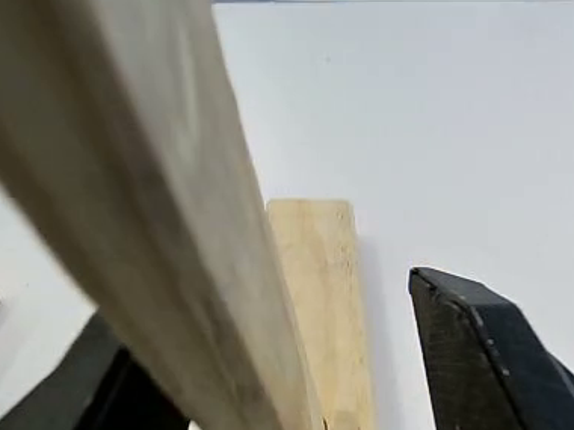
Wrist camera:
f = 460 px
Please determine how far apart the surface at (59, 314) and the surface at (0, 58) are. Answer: around 18.1 centimetres
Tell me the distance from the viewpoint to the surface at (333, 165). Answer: around 25.2 centimetres
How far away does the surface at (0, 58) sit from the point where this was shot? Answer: around 3.4 centimetres
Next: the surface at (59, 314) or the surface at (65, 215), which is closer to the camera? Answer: the surface at (65, 215)
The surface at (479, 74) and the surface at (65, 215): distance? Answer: around 32.4 centimetres
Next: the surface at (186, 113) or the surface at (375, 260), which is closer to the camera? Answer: the surface at (186, 113)
